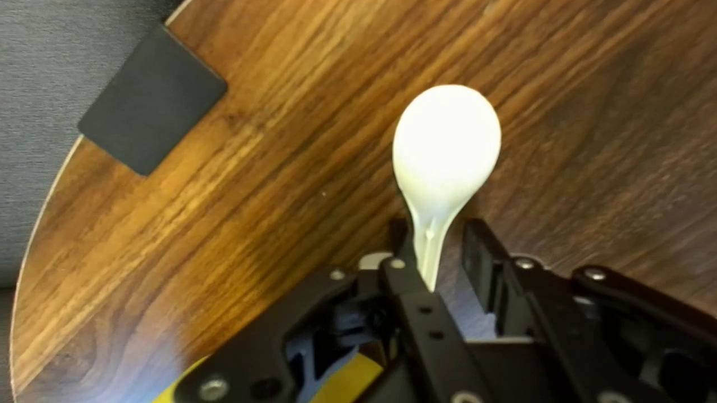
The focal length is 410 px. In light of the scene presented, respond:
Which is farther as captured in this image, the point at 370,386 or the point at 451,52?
the point at 451,52

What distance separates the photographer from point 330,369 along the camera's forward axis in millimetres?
116

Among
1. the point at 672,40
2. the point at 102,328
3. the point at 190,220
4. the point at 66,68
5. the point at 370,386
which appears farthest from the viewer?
the point at 66,68

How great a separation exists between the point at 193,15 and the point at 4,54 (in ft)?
2.754

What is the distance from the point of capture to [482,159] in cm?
14.2

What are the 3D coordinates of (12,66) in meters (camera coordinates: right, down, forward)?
(-0.607, -0.237, 0.732)

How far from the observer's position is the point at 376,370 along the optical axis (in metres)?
0.195

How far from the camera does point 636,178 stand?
16.1 cm

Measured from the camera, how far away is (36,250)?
0.561ft

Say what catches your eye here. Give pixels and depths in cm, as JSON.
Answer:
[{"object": "spoon", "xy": [447, 144], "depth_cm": 14.0}]

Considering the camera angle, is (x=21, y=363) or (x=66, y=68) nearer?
(x=21, y=363)

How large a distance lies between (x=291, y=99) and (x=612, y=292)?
4.47 inches

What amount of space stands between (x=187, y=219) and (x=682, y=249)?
0.210m

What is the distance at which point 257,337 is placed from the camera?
0.308 ft

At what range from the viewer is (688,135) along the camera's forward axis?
15.2cm

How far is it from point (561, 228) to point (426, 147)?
2.93 inches

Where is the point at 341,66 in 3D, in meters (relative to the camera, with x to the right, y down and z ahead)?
(-0.005, -0.045, 0.136)

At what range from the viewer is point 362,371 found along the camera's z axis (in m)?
0.188
